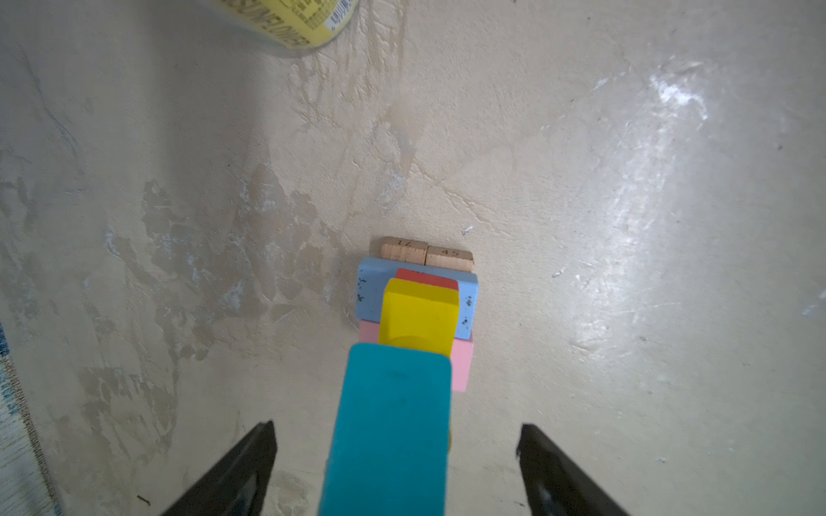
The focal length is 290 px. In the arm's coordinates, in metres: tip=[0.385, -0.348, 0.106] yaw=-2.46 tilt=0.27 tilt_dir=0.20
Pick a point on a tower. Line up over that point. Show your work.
Tower: at (420, 313)
Where the gripper would land: (428, 289)
Gap right in the image ~ 0.004 m
Gap up in the image ~ 0.019 m (measured in the arm's xy plane; from this camera angle, the point appears below the landing spot)
Image right, in the arm's axes = (cos(yaw), sin(yaw)) = (cos(-2.46), sin(-2.46)) = (-0.777, -0.630)
Image up, in the arm's axes = (-sin(yaw), cos(yaw)) = (0.630, -0.777)
Move = gap right * image right + gap up * image up = 0.004 * (-0.777, -0.630) + 0.019 * (0.630, -0.777) = (0.009, -0.017) m
Target = tip + move = (0.385, -0.348) + (0.009, -0.017) = (0.394, -0.365) m
Length of the move = sqrt(0.009**2 + (-0.017)**2) = 0.019 m
Lined up already (within 0.02 m)? 0.019 < 0.02, so yes
